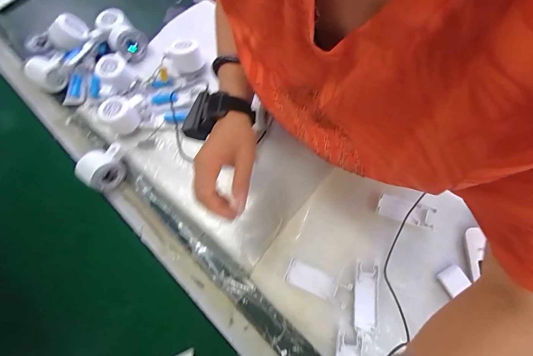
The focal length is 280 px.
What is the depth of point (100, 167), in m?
0.485
